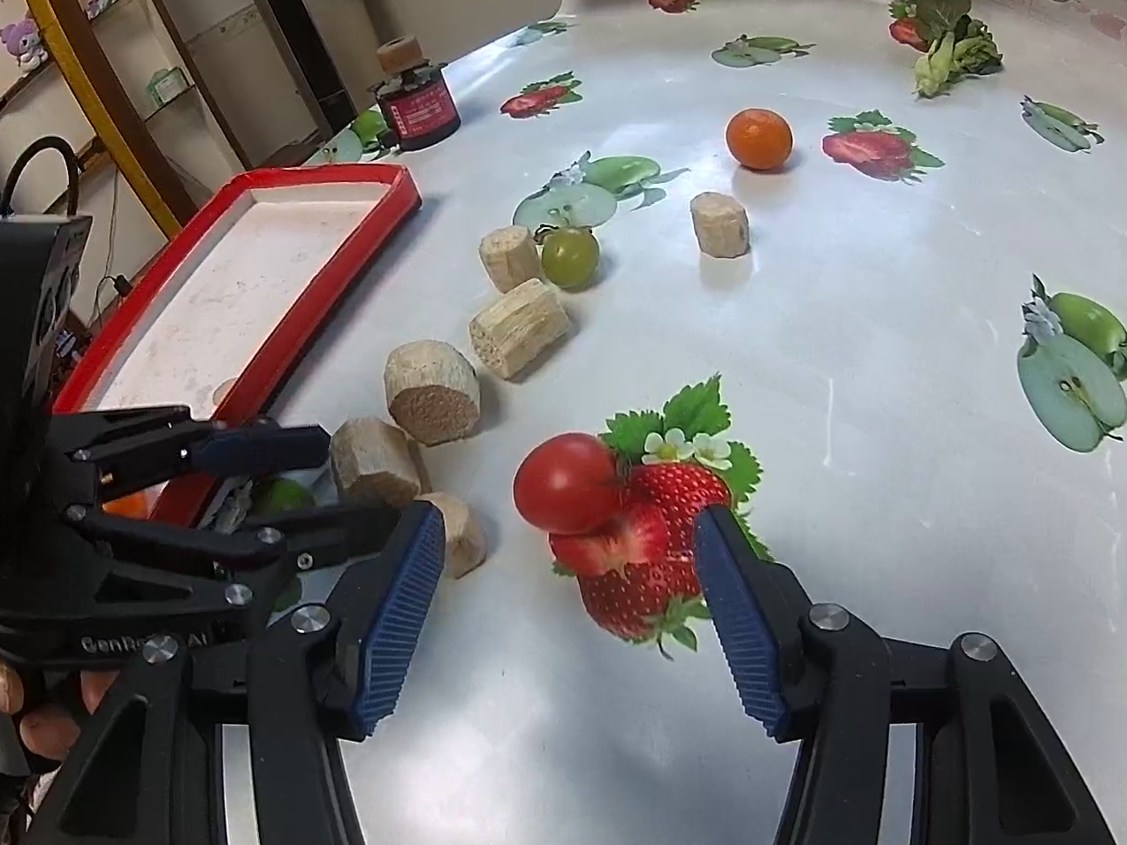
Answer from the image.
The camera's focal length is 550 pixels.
**Towing the red tomato @ (568, 483) and the green grape @ (568, 248) away from the lens together, is the red tomato @ (568, 483) the trailing one?**
yes

**If the camera may only move in a straight line, which of the green grape @ (568, 248) or the red tomato @ (568, 483) is the longer trip to bump?**
the green grape

**To grab the orange fruit @ (760, 137) from the side while staying clear of the green grape @ (568, 248), approach from its left or right side, camera's view?**
right

**Sweeping the orange fruit @ (760, 137) closer to the green grape @ (568, 248): fingers go on which side of the orange fruit @ (760, 137), left or right, in the camera view?**
right

